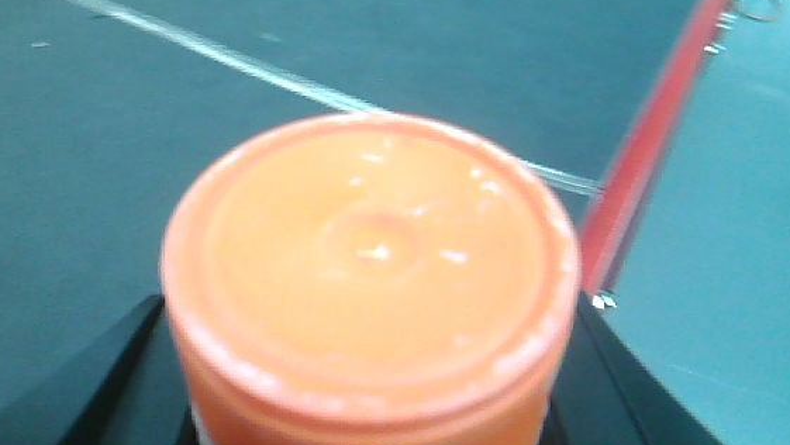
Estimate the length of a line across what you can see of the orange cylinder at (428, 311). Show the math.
Physical size ≈ 4.7 cm
Opposite edges: (168, 311), (573, 311)
Size in pixels = 573 - 168 = 405 px
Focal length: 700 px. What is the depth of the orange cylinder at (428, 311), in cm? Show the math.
Depth = focal length × physical size / size in pixels = 700 × 4.7 / 405 = 8.1 cm
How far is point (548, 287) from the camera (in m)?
0.083
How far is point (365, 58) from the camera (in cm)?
81.8
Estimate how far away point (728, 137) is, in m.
1.871
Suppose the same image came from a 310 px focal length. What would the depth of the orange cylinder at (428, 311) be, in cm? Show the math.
Depth = focal length × physical size / size in pixels = 310 × 4.7 / 405 = 3.6 cm
